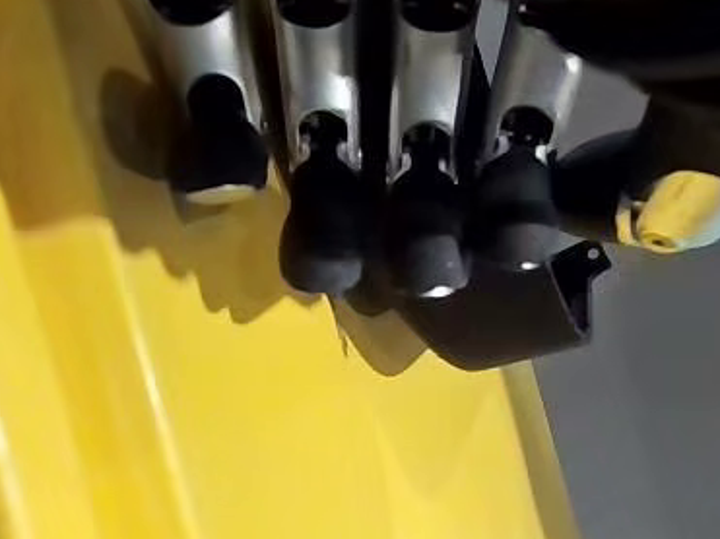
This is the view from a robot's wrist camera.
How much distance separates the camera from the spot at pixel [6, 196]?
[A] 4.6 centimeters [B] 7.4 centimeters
[B] 7.4 centimeters

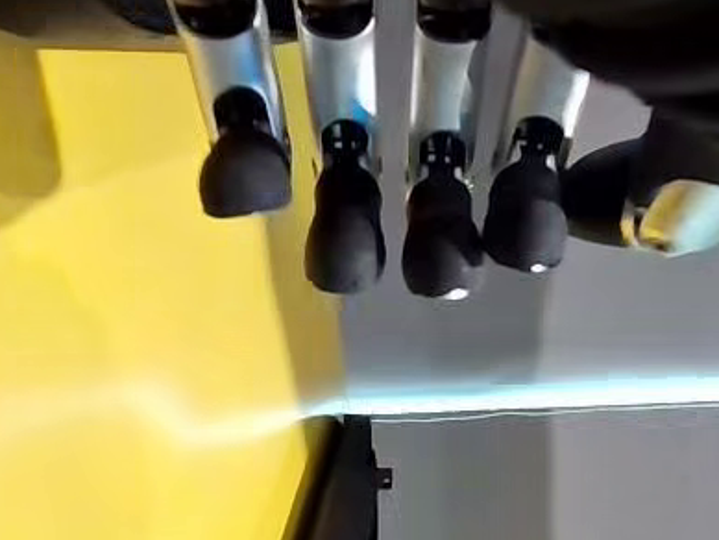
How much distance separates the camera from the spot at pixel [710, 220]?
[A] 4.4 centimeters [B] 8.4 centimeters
[B] 8.4 centimeters

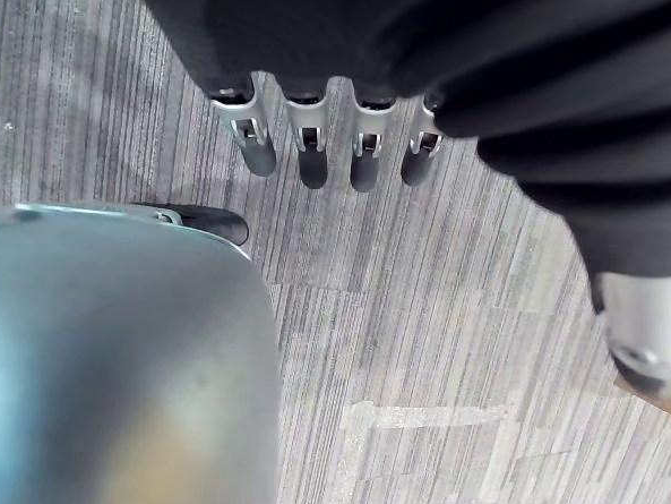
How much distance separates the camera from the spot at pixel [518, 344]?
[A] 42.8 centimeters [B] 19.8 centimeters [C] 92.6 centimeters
[C] 92.6 centimeters

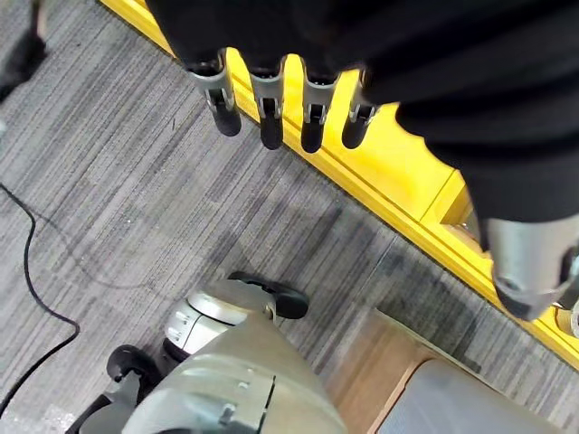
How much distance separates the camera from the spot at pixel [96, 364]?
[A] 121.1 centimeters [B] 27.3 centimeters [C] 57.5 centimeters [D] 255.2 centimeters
[C] 57.5 centimeters

